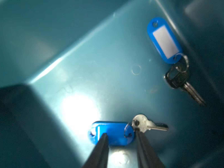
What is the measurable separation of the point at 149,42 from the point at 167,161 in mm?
121

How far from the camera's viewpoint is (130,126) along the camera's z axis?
96 millimetres

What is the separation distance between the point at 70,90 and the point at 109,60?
0.166ft

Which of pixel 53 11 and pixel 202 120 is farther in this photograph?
pixel 202 120

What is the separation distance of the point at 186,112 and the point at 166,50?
0.067 m

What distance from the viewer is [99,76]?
0.102m

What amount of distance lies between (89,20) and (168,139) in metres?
0.138

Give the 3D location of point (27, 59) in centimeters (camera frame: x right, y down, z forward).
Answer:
(-7.1, -2.0, 8.4)

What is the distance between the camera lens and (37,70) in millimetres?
100

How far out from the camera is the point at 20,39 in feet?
0.226

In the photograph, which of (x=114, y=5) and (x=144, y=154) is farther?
(x=114, y=5)

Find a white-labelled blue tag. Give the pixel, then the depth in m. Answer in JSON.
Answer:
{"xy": [164, 40], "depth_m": 0.097}

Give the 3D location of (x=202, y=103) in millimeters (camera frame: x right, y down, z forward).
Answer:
(100, 20, 97)

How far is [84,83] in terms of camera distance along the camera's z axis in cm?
10.2

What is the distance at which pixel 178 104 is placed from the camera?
0.324 ft

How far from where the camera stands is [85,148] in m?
0.097

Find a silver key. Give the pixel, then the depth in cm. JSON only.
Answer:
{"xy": [144, 123], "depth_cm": 9.7}

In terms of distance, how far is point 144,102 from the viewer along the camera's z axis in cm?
9.9
